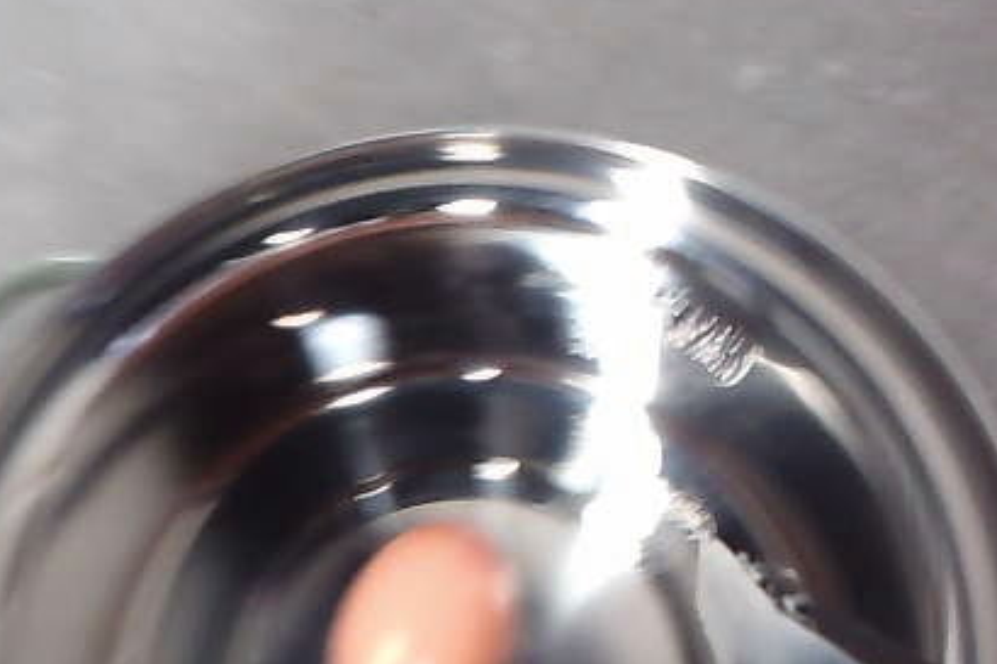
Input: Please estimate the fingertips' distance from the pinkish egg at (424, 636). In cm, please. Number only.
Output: 14.3
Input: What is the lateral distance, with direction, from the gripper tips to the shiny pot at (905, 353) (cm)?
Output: right by 11.8
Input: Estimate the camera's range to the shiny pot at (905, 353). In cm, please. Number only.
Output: 22.8
